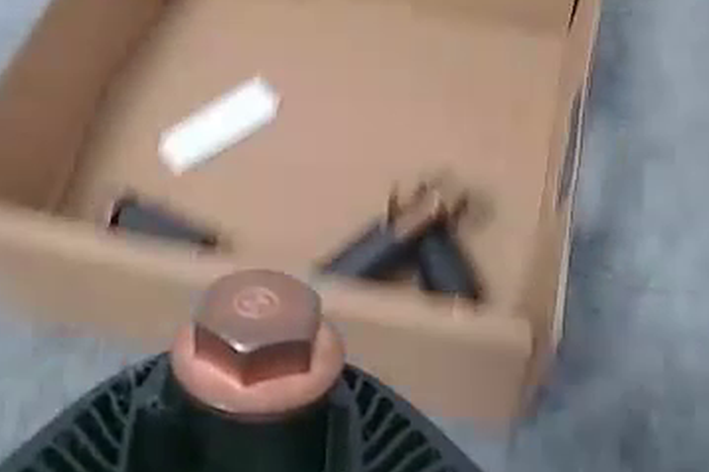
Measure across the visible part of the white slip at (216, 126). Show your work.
True size ≈ 5.8 cm
Edge pixels: (158, 161), (275, 91)
Size in the image = sqrt((275 - 158)^2 + (161 - 91)^2) = 136 px
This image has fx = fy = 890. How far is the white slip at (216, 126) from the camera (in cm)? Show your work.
Depth = focal length * true size / size in the image = 890 * 5.8 / 136 = 38.0 cm
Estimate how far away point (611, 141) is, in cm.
35.7
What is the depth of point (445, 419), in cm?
29.0
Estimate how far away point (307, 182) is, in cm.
35.4
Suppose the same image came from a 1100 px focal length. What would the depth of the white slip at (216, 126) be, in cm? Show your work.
Depth = focal length * true size / size in the image = 1100 * 5.8 / 136 = 46.9 cm
